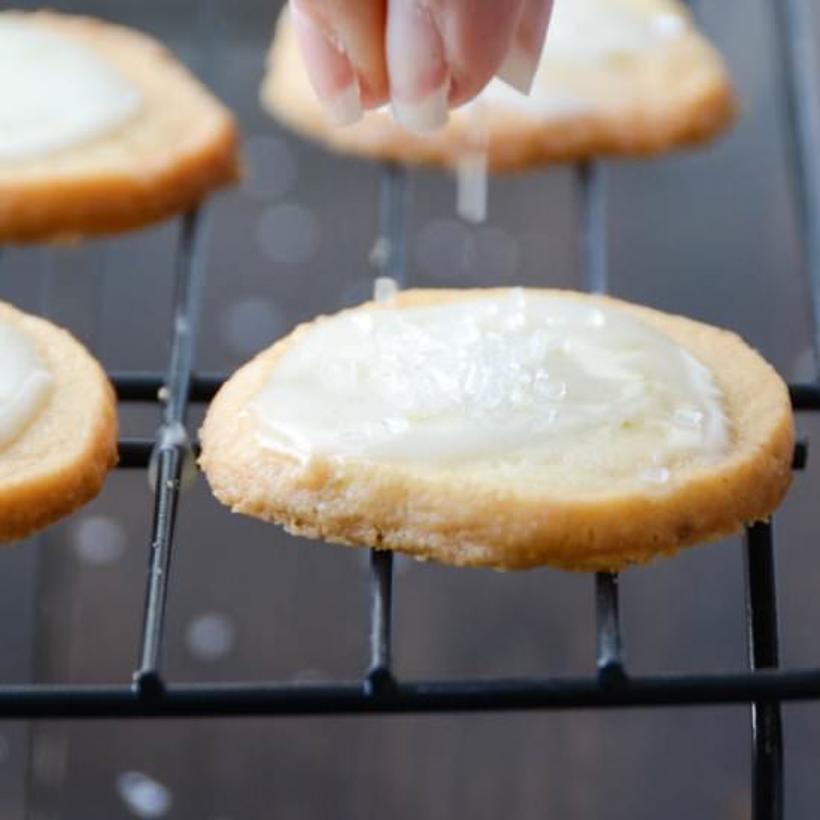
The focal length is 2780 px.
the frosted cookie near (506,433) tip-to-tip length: 5.9 cm
